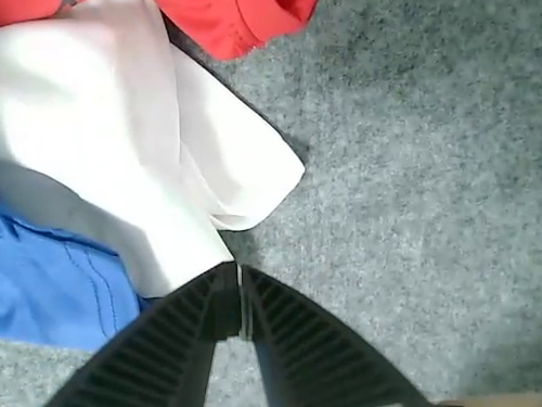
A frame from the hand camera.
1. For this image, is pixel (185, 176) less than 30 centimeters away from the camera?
yes
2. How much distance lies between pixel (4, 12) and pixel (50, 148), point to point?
around 5.0 centimeters
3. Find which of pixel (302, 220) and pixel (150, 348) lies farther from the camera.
pixel (302, 220)
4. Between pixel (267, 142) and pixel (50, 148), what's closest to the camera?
pixel (50, 148)
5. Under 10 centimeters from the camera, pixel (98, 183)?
no
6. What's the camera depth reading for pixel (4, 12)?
around 16.1 centimeters
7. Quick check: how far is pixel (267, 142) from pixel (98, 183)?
around 7.5 centimeters
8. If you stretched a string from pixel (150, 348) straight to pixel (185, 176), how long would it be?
around 11.8 centimeters
